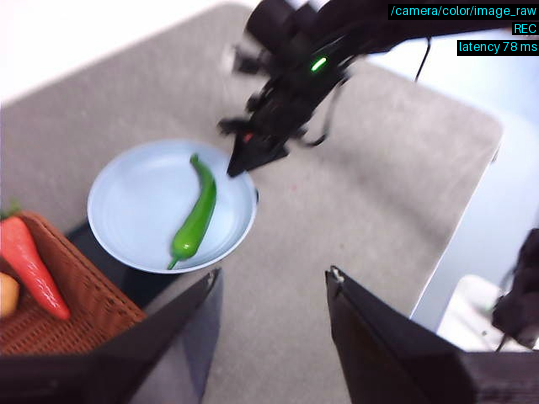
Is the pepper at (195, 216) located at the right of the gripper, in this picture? nope
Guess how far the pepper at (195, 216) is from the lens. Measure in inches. 22.0 in
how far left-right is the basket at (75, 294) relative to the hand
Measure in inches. left: 9.6 in
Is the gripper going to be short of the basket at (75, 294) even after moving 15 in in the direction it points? nope
